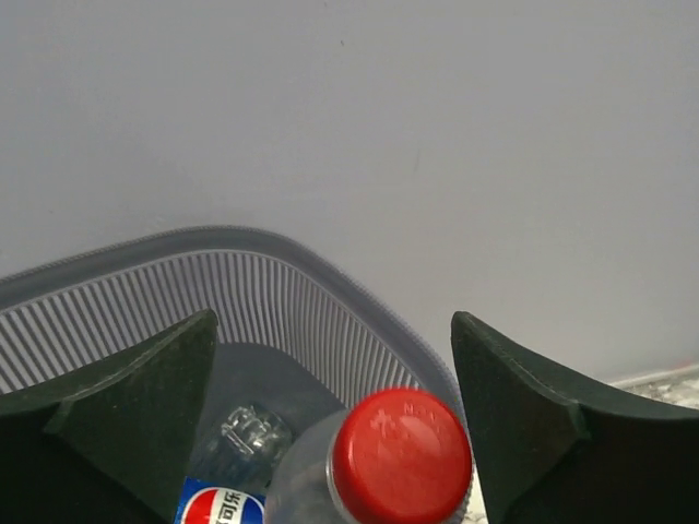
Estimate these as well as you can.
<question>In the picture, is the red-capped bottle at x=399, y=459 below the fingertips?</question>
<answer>Yes</answer>
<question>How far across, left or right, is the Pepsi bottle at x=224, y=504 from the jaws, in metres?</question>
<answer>Left by 0.08 m</answer>
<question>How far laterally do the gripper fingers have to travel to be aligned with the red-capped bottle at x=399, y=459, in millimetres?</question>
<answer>Right by 17 mm</answer>
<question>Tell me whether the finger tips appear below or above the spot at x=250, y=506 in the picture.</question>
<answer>Above</answer>
